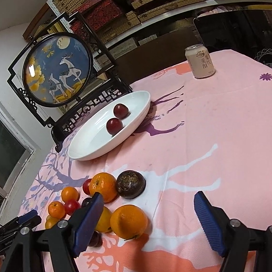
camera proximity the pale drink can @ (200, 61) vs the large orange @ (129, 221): The large orange.
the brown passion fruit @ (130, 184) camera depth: 7 inches.
